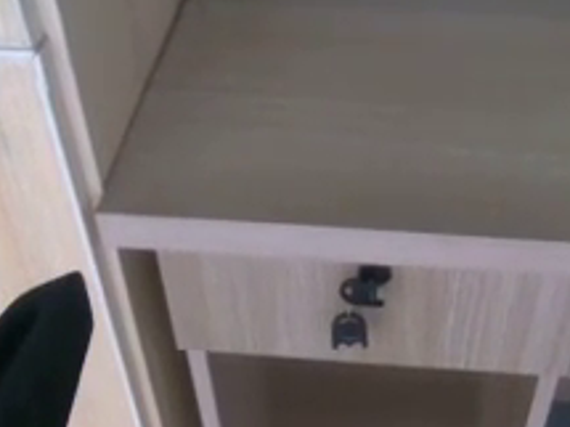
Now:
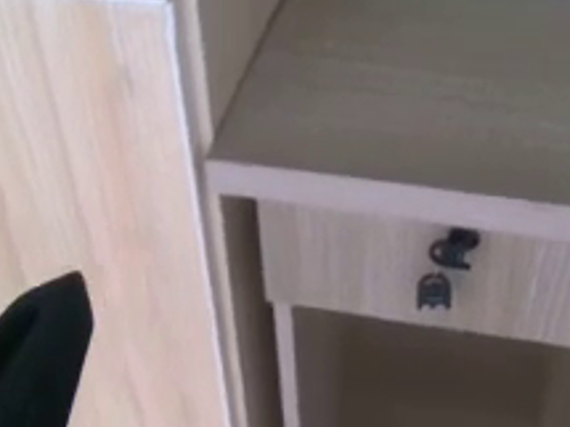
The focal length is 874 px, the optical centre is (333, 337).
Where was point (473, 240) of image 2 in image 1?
[384, 275]
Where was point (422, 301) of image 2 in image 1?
[338, 340]
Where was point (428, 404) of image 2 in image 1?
[363, 424]
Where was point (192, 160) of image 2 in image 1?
[81, 215]
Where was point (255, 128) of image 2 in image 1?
[149, 174]
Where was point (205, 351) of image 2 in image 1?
[119, 405]
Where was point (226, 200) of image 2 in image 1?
[124, 252]
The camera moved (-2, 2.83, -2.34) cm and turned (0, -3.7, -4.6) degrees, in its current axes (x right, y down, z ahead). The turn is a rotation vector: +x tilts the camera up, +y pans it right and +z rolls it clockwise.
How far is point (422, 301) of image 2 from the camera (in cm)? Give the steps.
In image 1: (338, 340)
Lens distortion: small
Corrected for the turn = (338, 340) rotated by (0, 3.7, 4.6) degrees = (394, 343)
Disparity in y = 343 - 301 = 42 px
Pixels from centre = 343 - 337 = 6 px
Depth = (focal length * move down - pixels from centre * move ahead) / disparity = (874 * 2.83 - 6 * (-2.34)) / 42 = (2473.42 - (-14.04)) / 42 = 2487.46 / 42 = 59.2 cm
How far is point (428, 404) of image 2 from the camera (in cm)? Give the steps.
In image 1: (363, 424)
Lens distortion: small
Corrected for the turn = (363, 424) rotated by (0, 3.7, 4.6) degrees = (413, 429)
Disparity in y = 429 - 404 = 25 px
Pixels from centre = 429 - 337 = 92 px
Depth = (focal length * move down - pixels from centre * move ahead) / disparity = (874 * 2.83 - 92 * (-2.34)) / 25 = (2473.42 - (-215.28)) / 25 = 2688.7 / 25 = 107.5 cm
